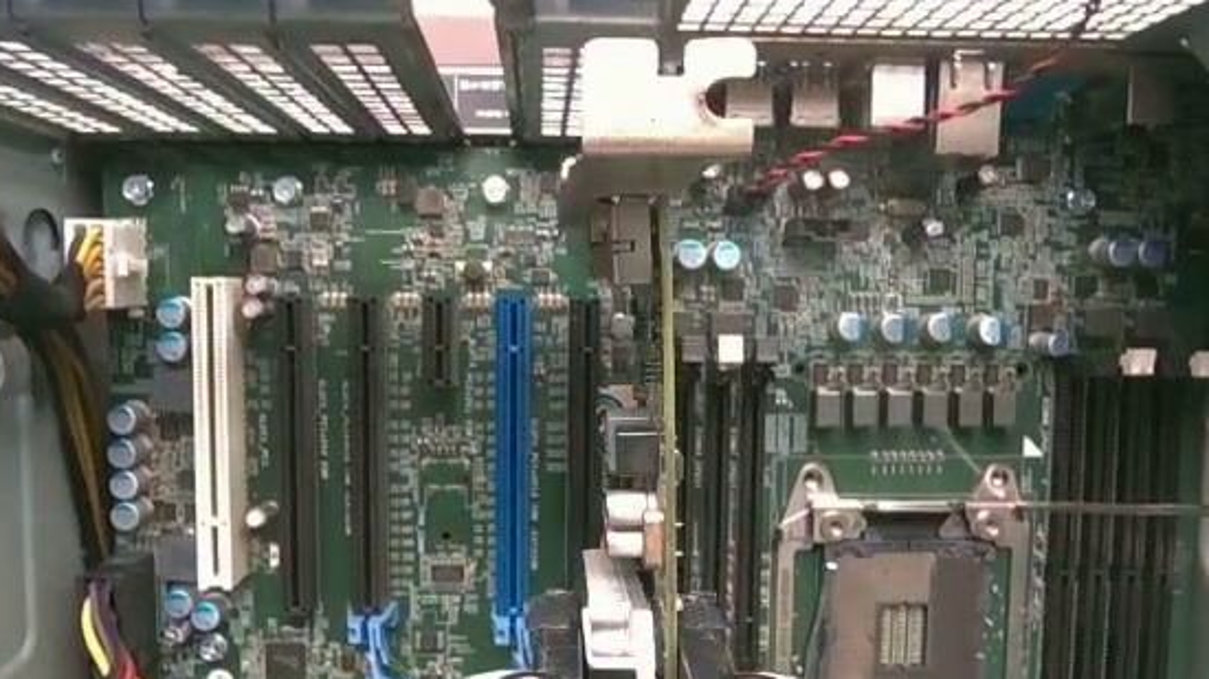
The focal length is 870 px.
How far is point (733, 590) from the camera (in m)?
0.25
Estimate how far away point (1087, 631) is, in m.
0.26
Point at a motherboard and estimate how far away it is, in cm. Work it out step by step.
Position in the image: (383, 381)
Opposite edges: (110, 457), (1049, 430)
Apparent span = √((1049 − 110)² + (457 − 430)²) = 939 px
Actual span ≈ 27.1 cm
Depth = focal length × actual span ÷ apparent span = 870 × 27.1 ÷ 939 = 25.1 cm
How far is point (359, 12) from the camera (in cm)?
13.7
